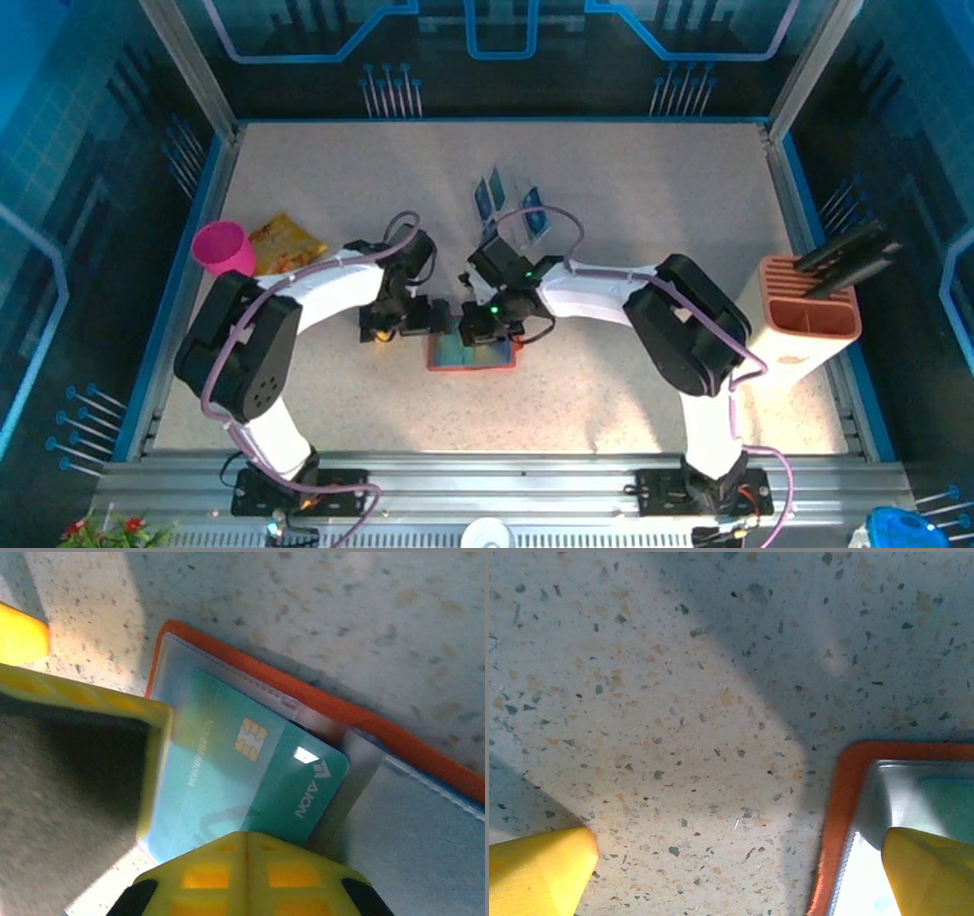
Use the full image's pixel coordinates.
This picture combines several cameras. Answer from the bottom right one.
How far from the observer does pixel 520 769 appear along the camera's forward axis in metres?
0.080

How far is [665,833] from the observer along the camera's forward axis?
3.63 inches

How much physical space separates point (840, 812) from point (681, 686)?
0.063 m

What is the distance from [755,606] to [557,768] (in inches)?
2.66

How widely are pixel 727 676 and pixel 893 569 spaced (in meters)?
0.045

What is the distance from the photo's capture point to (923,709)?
82 millimetres

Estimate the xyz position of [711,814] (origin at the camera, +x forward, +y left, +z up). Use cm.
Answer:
(9.1, 0.6, -2.5)

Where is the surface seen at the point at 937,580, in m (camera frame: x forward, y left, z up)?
(0.069, -0.049, 0.036)

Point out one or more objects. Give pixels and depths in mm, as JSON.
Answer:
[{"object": "worktop", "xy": [678, 703], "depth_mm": 76}]

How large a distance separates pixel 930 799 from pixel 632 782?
0.299ft

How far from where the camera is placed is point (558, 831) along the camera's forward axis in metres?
0.082

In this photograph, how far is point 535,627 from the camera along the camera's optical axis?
0.067 meters

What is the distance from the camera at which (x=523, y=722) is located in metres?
0.075

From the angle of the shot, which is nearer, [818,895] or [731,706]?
[731,706]

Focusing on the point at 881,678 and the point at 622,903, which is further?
the point at 622,903

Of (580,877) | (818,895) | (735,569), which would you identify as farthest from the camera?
(818,895)

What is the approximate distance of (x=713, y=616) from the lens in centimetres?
6.9

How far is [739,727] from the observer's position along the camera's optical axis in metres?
0.080
